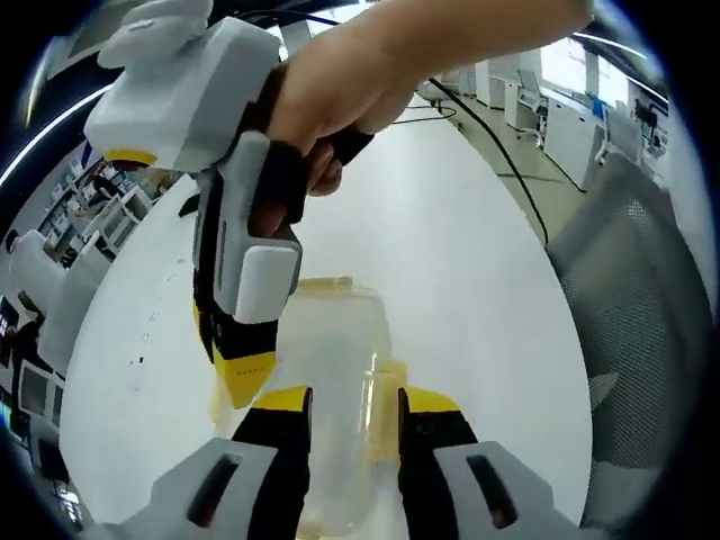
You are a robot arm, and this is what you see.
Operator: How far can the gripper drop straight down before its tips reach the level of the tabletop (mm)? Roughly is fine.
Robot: Roughly 81 mm
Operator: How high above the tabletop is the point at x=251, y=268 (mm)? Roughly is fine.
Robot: Roughly 157 mm
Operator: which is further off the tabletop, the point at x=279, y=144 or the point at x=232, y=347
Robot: The point at x=279, y=144
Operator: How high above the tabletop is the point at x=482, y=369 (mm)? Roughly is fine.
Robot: Roughly 0 mm
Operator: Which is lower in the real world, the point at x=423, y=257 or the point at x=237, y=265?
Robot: The point at x=423, y=257
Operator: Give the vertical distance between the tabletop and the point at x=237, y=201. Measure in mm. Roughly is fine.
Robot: Roughly 176 mm
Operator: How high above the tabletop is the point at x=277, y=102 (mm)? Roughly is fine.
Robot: Roughly 201 mm
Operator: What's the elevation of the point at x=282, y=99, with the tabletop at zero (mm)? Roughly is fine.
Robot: Roughly 201 mm
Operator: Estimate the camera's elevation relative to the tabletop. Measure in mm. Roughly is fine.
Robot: Roughly 207 mm
